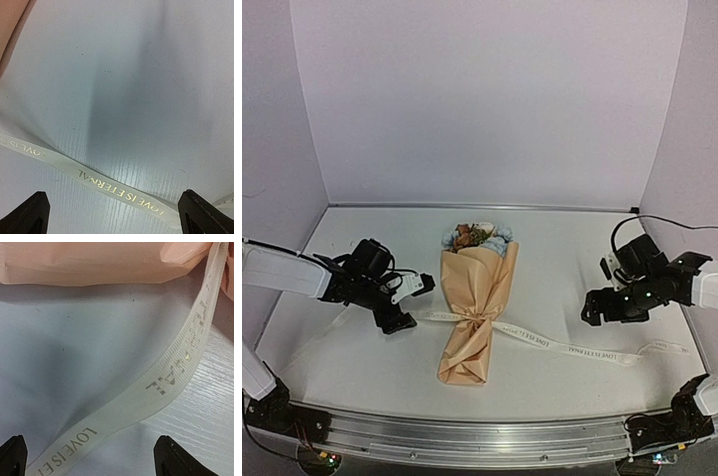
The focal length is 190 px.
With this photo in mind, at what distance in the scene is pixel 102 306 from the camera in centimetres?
13.3

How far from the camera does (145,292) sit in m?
0.131

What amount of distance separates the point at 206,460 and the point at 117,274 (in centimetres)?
14.2

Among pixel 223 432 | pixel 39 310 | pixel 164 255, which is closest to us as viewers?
pixel 164 255

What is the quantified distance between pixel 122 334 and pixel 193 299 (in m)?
0.059

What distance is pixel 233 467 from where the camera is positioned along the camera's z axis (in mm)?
114

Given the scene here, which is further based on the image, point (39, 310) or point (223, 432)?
point (39, 310)

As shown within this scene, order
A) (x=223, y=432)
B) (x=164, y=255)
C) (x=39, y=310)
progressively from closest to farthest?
(x=164, y=255) < (x=223, y=432) < (x=39, y=310)

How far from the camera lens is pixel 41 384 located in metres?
0.133

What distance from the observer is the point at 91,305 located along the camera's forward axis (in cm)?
13.4

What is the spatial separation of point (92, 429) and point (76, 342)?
0.063 meters

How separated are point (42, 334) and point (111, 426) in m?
0.085

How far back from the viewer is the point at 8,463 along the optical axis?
0.220 ft

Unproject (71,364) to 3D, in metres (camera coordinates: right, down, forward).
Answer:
(-0.032, 0.004, 0.132)

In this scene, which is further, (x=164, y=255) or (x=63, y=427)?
(x=63, y=427)

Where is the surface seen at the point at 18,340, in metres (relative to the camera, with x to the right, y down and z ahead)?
(-0.080, -0.015, 0.138)

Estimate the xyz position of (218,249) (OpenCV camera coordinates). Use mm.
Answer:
(59, -60, 83)

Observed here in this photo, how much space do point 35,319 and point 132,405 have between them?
0.099m

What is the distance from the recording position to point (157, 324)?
0.128 metres

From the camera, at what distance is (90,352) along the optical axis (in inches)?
5.17

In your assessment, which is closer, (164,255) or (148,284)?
(164,255)

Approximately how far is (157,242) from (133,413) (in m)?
0.104

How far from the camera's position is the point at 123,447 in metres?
0.124
